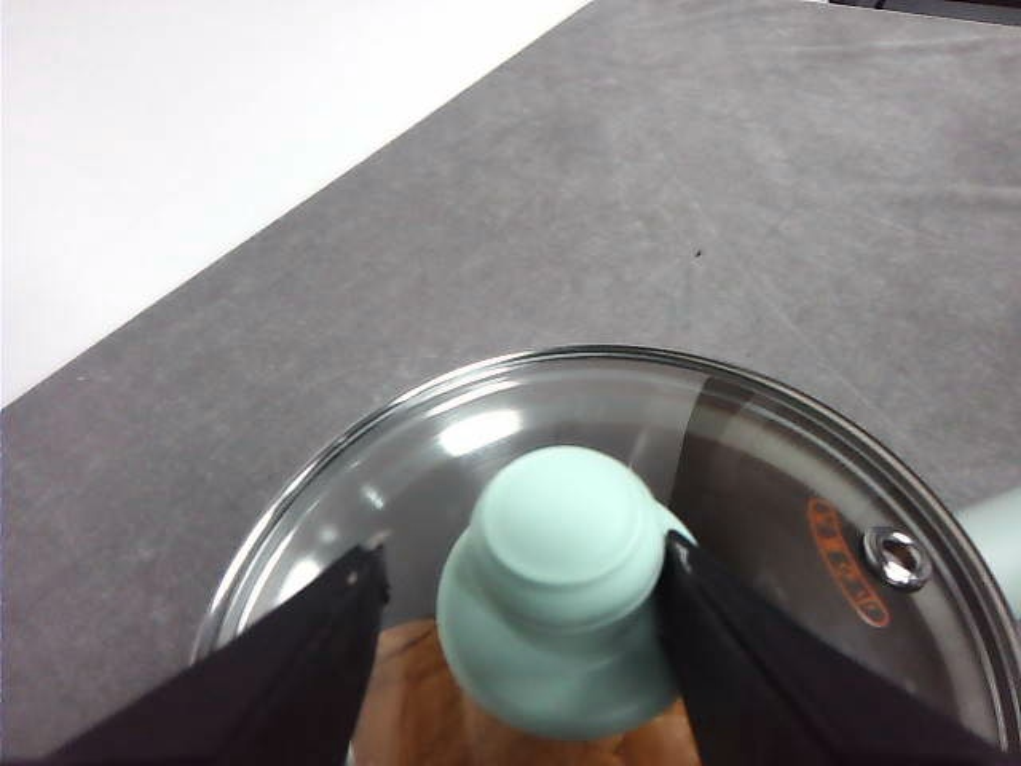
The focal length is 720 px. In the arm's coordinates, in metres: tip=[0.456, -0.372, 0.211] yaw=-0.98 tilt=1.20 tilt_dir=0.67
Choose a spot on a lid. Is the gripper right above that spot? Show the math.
Lid: at (766, 481)
Where the gripper would land: (528, 557)
Offset right in the image ≈ 0.049 m
Offset up in the image ≈ 0.039 m
Image right, in the arm's axes = (cos(yaw), sin(yaw)) = (cos(-0.98), sin(-0.98)) = (0.557, -0.830)
Image up, in the arm's axes = (-sin(yaw), cos(yaw)) = (0.830, 0.557)
Move = offset right * image right + offset up * image up = 0.049 * (0.557, -0.830) + 0.039 * (0.830, 0.557) = (0.060, -0.019) m
Target = tip + move = (0.456, -0.372) + (0.060, -0.019) = (0.516, -0.391) m
Length of the move = sqrt(0.060^2 + (-0.019)^2) = 0.063 m
Lined up (within 0.02 m)? 0.063 >= 0.02, so no
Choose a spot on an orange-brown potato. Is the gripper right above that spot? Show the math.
Orange-brown potato: at (418, 702)
Where the gripper would land: (528, 557)
Offset right in the image ≈ -0.028 m
Offset up in the image ≈ -0.009 m
Image right, in the arm's axes = (cos(yaw), sin(yaw)) = (cos(-0.98), sin(-0.98)) = (0.557, -0.830)
Image up, in the arm's axes = (-sin(yaw), cos(yaw)) = (0.830, 0.557)
Move = offset right * image right + offset up * image up = -0.028 * (0.557, -0.830) + (-0.009) * (0.830, 0.557) = (-0.023, 0.018) m
Target = tip + move = (0.456, -0.372) + (-0.023, 0.018) = (0.433, -0.354) m
Length of the move = sqrt((-0.023)^2 + 0.018^2) = 0.029 m
Lined up (within 0.02 m)? 0.029 >= 0.02, so no
